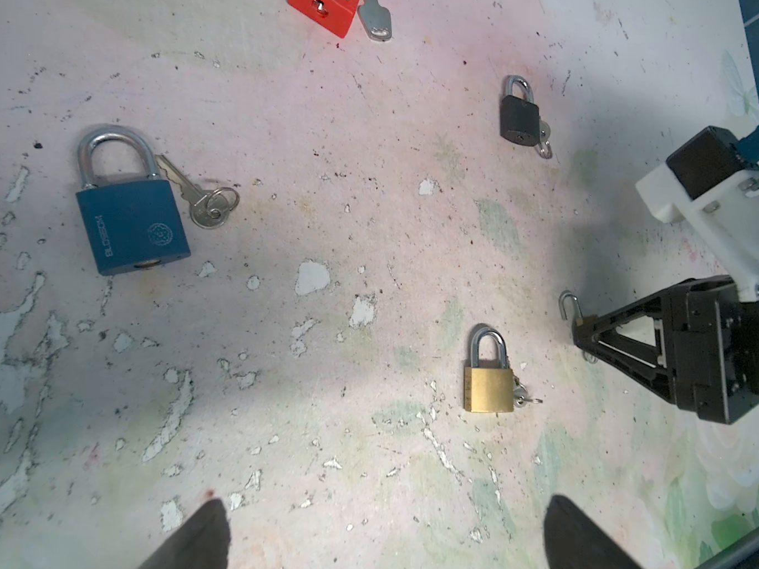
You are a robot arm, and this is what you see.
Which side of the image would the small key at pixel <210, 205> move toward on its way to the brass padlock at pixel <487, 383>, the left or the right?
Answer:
right
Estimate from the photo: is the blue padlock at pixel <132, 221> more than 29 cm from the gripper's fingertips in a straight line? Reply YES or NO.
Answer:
NO.
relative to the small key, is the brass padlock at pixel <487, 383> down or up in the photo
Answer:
down
